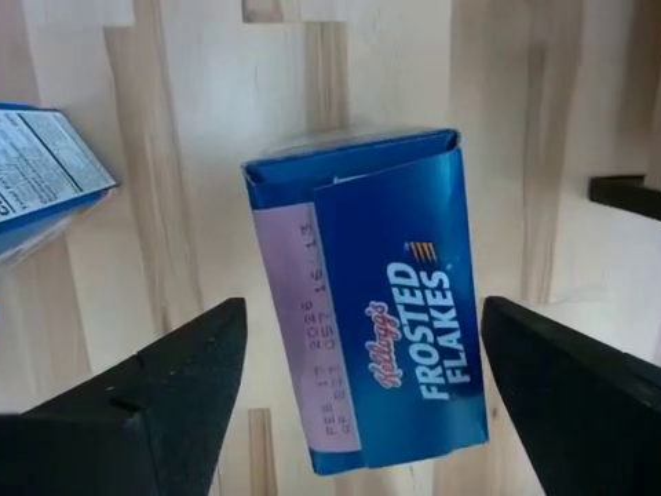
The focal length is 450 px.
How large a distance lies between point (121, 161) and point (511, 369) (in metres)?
0.176

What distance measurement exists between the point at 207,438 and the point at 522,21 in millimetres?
199

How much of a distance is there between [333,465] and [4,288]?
19.1cm

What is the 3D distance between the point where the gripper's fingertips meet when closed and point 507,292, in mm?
137

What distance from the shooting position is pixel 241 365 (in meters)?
0.100

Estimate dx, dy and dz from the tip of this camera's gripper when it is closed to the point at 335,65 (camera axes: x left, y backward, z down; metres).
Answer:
(0.009, -0.080, -0.096)

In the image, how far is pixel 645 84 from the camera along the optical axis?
198 millimetres

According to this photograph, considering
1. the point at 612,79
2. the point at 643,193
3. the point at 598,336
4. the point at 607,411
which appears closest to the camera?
the point at 607,411

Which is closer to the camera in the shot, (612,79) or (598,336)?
(612,79)

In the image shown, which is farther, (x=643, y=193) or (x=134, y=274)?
(x=134, y=274)

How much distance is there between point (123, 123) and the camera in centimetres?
19.1

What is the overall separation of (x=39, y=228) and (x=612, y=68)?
0.237m

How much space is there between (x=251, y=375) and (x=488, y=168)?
15.3 centimetres

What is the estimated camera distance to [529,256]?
21.7cm

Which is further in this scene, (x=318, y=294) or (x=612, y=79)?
(x=612, y=79)

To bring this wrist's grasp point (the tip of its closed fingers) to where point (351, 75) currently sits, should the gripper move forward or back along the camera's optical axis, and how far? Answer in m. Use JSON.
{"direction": "forward", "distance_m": 0.082}

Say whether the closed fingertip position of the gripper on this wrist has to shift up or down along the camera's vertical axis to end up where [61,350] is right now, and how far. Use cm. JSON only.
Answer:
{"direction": "down", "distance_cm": 3.2}

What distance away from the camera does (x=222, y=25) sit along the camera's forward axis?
0.183 m

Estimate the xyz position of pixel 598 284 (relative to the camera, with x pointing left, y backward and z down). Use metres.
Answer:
(-0.135, -0.223, 0.018)

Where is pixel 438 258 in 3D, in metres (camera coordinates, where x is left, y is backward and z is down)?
(-0.020, -0.082, 0.002)

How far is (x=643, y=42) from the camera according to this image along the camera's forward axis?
0.193 meters

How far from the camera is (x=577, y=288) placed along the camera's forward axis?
0.733 feet

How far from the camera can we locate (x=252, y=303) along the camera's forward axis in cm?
21.6

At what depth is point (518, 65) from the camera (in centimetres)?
19.3

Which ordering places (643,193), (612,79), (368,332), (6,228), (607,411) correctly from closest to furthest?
1. (607,411)
2. (368,332)
3. (6,228)
4. (643,193)
5. (612,79)

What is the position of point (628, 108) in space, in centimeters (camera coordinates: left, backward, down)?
(-13.6, -20.1, -6.4)

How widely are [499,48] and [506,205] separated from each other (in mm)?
69
